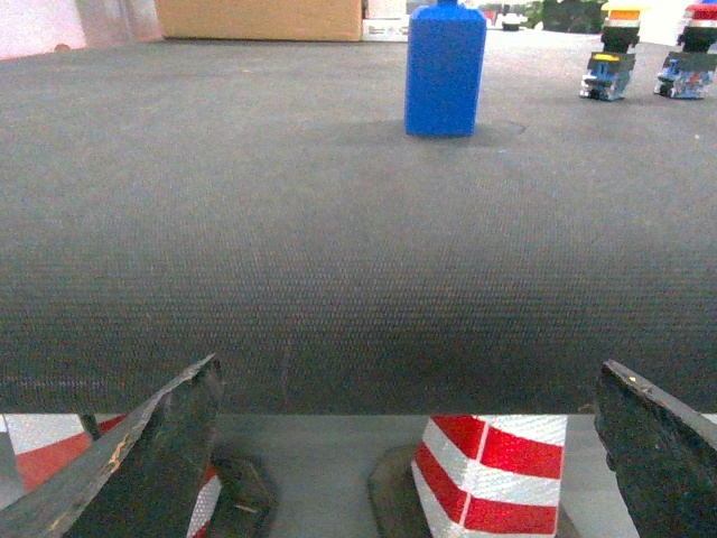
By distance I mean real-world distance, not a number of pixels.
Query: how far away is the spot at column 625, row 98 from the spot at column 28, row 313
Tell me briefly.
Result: That's roughly 47.1 cm.
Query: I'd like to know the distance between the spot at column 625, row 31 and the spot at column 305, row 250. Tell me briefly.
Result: Just about 37.6 cm.
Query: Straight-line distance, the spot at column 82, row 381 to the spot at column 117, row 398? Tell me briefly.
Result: ~1.5 cm
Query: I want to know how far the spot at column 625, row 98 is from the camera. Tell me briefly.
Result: That's 41.1 cm.
